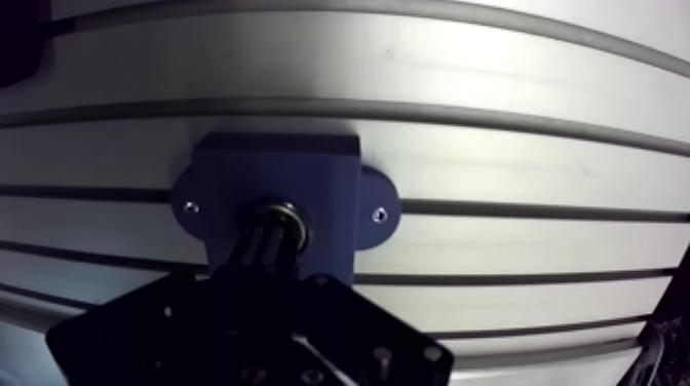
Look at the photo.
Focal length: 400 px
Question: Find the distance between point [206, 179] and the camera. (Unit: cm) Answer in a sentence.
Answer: The z-distance from the camera to point [206, 179] is 17 cm.

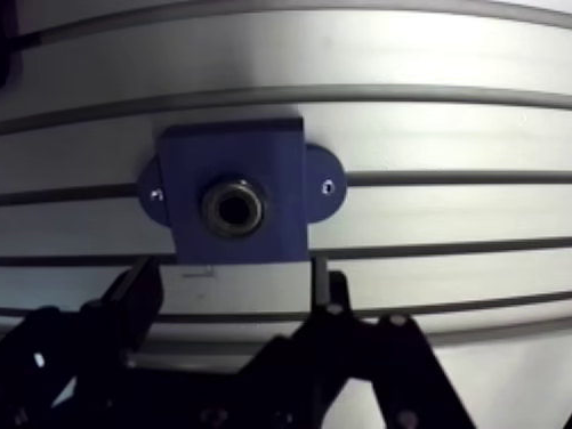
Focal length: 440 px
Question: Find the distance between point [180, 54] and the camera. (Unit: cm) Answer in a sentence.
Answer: The z-distance from the camera to point [180, 54] is 22 cm.

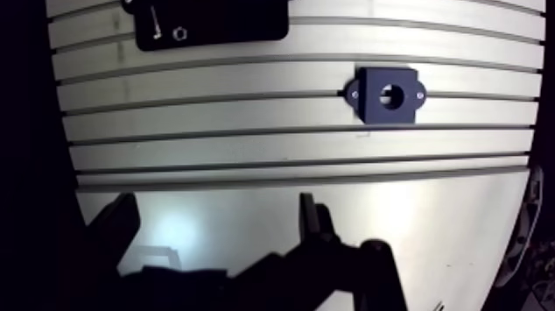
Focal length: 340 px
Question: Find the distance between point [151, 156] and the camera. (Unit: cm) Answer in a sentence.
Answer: The z-distance from the camera to point [151, 156] is 47 cm.

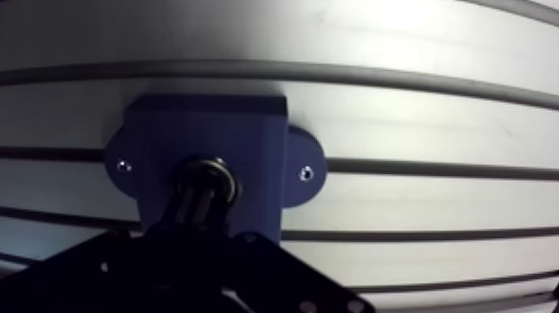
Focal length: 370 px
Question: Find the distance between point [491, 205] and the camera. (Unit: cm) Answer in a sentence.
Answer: The z-distance from the camera to point [491, 205] is 21 cm.

